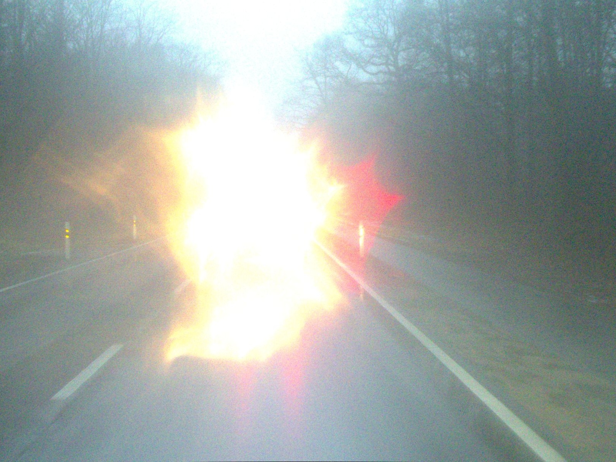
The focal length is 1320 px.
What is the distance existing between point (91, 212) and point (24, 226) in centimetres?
1883

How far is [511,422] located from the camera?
372 inches

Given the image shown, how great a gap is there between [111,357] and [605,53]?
23.8 m

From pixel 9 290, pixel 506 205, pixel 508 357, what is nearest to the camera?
pixel 508 357

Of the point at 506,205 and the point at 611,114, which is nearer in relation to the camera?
the point at 611,114

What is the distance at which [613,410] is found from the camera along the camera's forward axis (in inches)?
428

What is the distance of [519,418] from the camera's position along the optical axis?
9462 mm

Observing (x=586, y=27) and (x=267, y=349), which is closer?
(x=267, y=349)

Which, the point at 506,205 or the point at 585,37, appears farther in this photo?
the point at 506,205

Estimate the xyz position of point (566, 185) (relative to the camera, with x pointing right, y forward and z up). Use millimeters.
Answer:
(7021, 35827, 1216)

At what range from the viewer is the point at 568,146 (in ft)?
117

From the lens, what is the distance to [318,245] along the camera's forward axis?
30030 millimetres

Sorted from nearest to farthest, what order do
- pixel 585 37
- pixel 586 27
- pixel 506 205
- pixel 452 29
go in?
1. pixel 586 27
2. pixel 585 37
3. pixel 452 29
4. pixel 506 205

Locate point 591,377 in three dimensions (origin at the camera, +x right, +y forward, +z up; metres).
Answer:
(2.67, 12.45, -1.37)

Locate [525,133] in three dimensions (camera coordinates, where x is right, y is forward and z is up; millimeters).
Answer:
(9236, 56162, 4141)

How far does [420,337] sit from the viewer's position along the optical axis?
52.6ft

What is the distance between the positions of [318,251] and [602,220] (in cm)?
956

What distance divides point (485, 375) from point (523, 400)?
2123 mm

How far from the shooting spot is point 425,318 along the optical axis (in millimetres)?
18579

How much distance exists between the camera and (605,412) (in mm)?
10324

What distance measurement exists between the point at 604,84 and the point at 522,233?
35.2ft

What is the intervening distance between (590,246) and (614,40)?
554 centimetres

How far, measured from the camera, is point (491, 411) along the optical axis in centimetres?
1040
